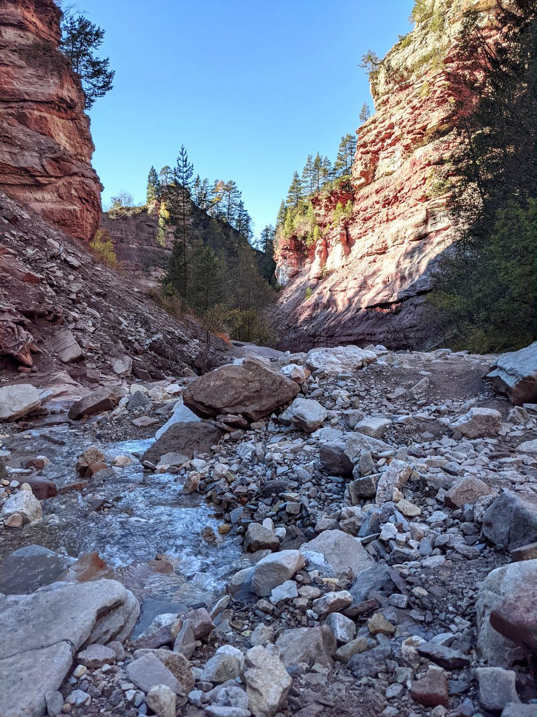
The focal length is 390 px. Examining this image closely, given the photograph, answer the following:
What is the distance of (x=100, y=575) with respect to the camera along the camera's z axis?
10.1 feet

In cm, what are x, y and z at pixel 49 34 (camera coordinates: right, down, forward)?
(-900, -1332, 1616)

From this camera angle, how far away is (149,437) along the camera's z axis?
6.66 metres

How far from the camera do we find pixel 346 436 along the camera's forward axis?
4.72 meters

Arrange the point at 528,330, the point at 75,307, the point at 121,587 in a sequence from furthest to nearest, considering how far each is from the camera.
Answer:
the point at 75,307 → the point at 528,330 → the point at 121,587

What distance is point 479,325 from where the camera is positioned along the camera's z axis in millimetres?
10758

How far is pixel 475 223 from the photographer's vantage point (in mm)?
12773

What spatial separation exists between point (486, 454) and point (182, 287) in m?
21.1

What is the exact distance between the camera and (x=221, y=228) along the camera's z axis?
52.2 m

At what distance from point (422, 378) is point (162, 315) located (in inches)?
412

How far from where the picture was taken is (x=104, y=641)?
2.10 m

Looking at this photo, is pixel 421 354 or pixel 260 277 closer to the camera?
pixel 421 354

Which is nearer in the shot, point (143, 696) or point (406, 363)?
point (143, 696)

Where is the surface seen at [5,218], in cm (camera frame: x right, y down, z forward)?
(-804, -427, 1200)

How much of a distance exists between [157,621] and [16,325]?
8.87m

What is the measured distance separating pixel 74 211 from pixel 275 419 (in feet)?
45.4

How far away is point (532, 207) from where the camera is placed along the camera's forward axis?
26.0 ft

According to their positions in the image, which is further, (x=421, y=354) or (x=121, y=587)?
(x=421, y=354)

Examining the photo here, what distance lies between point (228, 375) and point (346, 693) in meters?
4.69

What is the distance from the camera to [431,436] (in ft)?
15.3

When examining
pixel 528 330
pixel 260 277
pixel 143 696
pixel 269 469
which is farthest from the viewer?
pixel 260 277

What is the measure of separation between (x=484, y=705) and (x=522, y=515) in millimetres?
1160

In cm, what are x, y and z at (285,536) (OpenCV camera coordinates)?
(15, 159, 350)
